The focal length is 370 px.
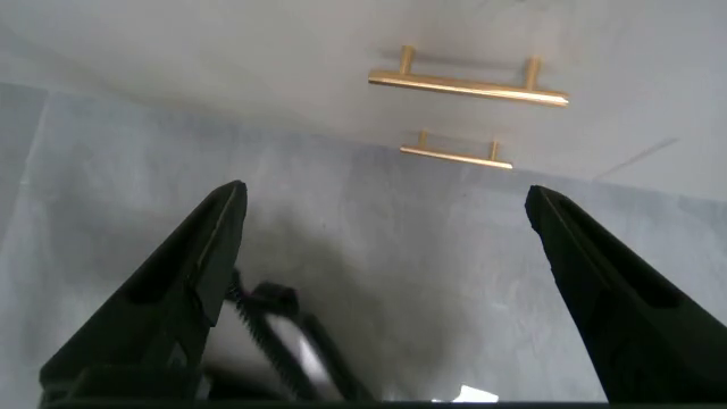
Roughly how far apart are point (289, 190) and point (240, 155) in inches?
5.59

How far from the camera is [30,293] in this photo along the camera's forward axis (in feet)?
2.914

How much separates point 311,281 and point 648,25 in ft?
1.959

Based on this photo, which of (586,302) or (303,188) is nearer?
(586,302)

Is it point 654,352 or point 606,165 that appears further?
point 606,165

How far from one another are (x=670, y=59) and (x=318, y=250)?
55.9 cm

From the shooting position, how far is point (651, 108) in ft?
1.125

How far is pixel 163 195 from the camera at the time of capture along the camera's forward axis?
2.694ft

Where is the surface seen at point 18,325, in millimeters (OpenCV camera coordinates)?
(-833, 294, 890)

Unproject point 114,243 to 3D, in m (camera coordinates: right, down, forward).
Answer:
(-0.566, 0.091, 0.838)

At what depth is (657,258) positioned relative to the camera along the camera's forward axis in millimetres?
555

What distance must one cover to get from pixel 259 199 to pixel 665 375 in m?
0.725

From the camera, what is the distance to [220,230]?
0.356 feet

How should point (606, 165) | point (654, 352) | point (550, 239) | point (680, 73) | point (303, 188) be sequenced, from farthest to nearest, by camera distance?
point (303, 188) → point (606, 165) → point (680, 73) → point (550, 239) → point (654, 352)

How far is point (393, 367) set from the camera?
672 millimetres

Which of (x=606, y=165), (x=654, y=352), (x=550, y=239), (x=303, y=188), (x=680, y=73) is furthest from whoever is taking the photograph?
(x=303, y=188)

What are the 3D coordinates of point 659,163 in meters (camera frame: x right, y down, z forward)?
(0.369, -0.051, 0.460)

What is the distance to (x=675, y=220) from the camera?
0.553 metres

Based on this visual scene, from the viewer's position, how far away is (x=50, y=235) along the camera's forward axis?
0.886 meters

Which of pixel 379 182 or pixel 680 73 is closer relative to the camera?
pixel 680 73

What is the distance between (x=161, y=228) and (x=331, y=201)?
40.0cm

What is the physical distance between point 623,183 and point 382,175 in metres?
0.380

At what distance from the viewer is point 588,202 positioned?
59.0cm
